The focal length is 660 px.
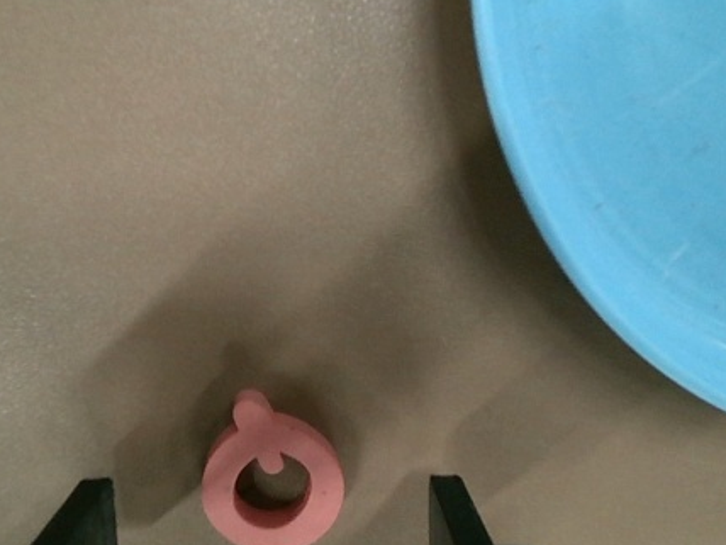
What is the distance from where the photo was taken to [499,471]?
0.537ft

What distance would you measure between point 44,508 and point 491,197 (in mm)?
128

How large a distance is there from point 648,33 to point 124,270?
0.124 m

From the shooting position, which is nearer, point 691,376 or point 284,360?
point 691,376

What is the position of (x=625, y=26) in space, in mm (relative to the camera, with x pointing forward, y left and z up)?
(141, -55, 52)

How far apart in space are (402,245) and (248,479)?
0.068 metres

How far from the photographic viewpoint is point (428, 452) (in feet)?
0.528

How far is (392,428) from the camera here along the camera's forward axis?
0.159 metres

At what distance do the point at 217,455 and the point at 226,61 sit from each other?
8.7cm

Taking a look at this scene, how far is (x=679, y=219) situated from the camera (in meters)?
0.150

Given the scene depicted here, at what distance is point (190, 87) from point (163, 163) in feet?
0.057

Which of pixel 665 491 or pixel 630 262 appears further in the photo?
pixel 665 491

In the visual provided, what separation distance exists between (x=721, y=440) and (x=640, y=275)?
55mm

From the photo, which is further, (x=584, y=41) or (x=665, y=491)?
(x=665, y=491)

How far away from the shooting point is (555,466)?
0.541 feet

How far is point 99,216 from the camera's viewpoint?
0.461ft

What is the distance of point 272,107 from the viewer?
0.140 m

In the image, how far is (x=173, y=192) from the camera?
14.1 centimetres

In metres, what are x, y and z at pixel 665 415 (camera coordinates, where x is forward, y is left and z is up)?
(0.165, -0.073, -0.035)

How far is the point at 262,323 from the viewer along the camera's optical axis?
0.150 meters

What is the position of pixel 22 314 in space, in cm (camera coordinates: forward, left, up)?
(14.3, 7.7, -1.0)
